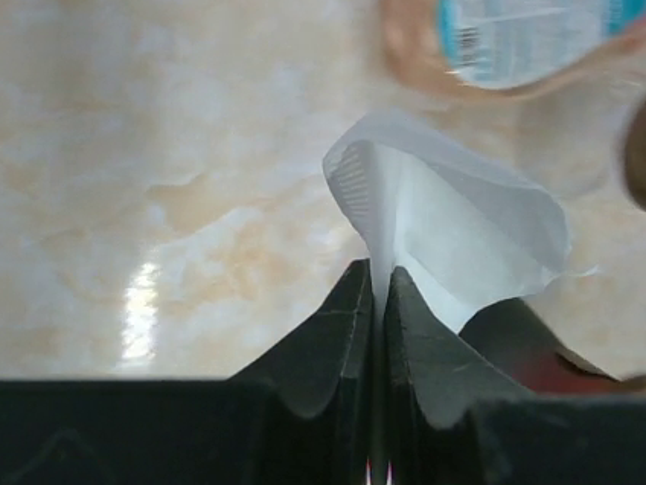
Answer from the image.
Is the surface at (284, 141) less than 16 cm away from where the picture was taken? Yes or no?
Answer:
no
What's the as-the-crow-flies distance from the surface at (284, 141) to the surface at (236, 237) (centimeters)?
Answer:
5.6 cm
I'm checking: the surface at (236, 237) further than 20 cm from the camera? Yes or no?
Answer:
yes
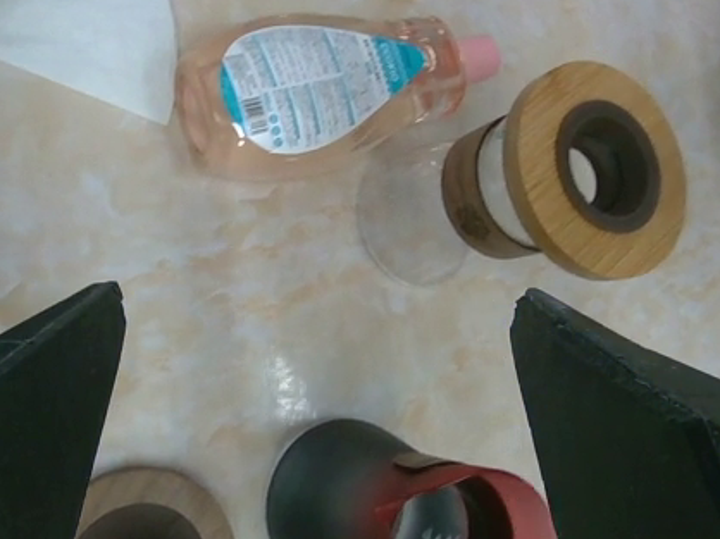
Is the surface at (639, 500) less than 7 cm away from where the picture was taken? Yes or no?
Answer:
no
What's the as-the-crow-flies distance from the surface at (224, 229) to the surface at (197, 124) (centimeters)?
Answer:
6.0 cm
I'm checking: the surface at (85, 462) further than 23 cm from the camera? Yes or no?
Answer:
no
